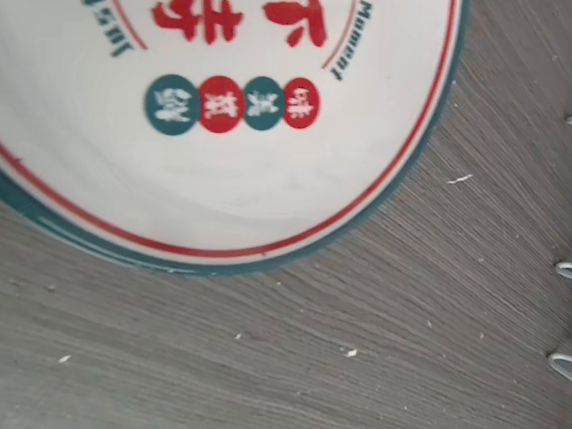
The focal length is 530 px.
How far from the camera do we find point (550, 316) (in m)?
0.408

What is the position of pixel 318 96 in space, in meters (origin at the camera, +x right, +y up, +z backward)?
(0.015, 0.044, -0.209)

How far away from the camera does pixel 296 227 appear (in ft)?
0.655

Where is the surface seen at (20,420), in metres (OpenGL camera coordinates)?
(-0.087, -0.065, -0.207)

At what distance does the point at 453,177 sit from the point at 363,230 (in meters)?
0.073

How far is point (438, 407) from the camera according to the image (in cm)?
34.4

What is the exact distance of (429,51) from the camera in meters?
0.221

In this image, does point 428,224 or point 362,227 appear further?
point 428,224

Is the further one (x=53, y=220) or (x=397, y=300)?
(x=397, y=300)

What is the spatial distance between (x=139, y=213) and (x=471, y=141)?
0.217 metres

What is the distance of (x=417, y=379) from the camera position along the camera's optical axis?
326 mm

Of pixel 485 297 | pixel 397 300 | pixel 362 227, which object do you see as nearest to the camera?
pixel 362 227

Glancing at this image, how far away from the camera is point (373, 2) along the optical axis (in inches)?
8.38

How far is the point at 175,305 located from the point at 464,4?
0.561 ft

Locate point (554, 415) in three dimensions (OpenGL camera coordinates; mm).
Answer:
(236, -164, -442)

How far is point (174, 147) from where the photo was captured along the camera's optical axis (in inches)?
7.13

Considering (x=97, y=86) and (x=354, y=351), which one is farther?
(x=354, y=351)

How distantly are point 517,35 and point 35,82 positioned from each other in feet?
0.930

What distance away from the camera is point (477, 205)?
1.076 feet

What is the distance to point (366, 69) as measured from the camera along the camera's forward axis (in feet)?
0.711

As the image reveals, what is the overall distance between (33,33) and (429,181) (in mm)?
211

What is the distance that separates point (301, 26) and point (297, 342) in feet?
0.467

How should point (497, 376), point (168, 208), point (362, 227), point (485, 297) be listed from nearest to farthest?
point (168, 208) < point (362, 227) < point (485, 297) < point (497, 376)
